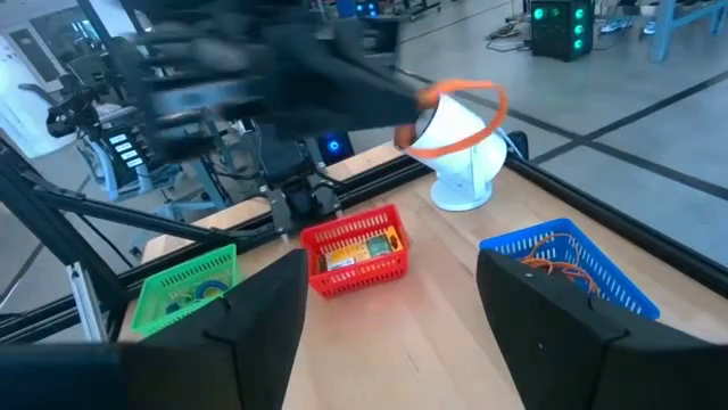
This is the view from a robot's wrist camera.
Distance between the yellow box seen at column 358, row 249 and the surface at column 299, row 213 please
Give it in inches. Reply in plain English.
The actual distance between the yellow box seen at column 358, row 249 and the surface at column 299, row 213 is close to 6.7 inches.

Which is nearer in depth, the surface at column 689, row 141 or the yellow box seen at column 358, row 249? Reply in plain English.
Between the surface at column 689, row 141 and the yellow box seen at column 358, row 249, the lens is nearest to the yellow box seen at column 358, row 249.

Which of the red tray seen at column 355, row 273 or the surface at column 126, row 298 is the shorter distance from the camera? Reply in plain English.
Checking the red tray seen at column 355, row 273 against the surface at column 126, row 298, the one with less depth is the red tray seen at column 355, row 273.

